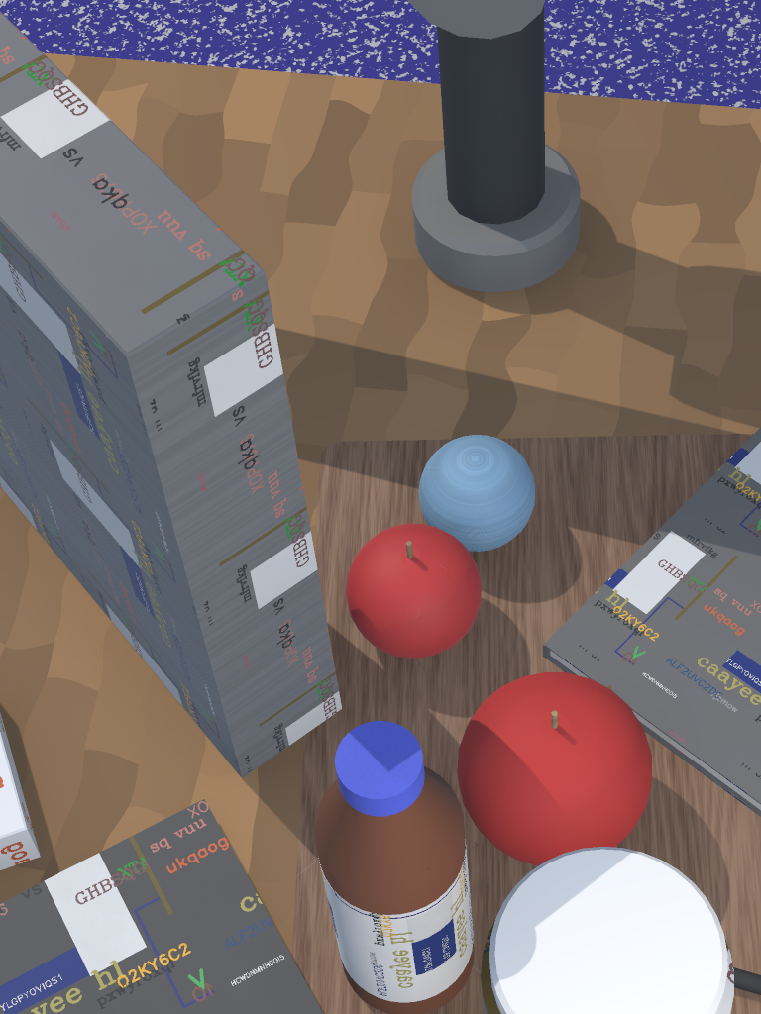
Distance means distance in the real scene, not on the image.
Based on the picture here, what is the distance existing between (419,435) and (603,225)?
16.4 cm

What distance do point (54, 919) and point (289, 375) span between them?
11.99 inches

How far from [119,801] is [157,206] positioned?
0.305 m

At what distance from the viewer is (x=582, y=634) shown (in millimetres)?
887

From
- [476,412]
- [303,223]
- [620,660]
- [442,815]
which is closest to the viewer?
[442,815]

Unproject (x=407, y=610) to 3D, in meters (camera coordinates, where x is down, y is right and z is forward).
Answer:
(0.044, 0.012, 0.858)

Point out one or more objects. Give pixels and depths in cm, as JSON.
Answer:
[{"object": "ball", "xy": [478, 491], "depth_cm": 88.9}]

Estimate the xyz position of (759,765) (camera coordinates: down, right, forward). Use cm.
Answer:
(10.9, 16.0, 84.4)

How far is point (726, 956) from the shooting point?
69.6 centimetres

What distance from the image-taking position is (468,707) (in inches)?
34.75

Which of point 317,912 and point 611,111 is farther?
point 611,111

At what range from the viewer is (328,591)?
92.3 cm

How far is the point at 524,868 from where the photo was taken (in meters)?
0.837

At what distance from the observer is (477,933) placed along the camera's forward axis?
822mm

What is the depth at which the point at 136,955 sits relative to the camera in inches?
32.09

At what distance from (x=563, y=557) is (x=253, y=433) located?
10.22 inches

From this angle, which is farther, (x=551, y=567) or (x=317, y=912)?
(x=551, y=567)

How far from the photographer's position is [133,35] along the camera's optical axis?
6.824ft
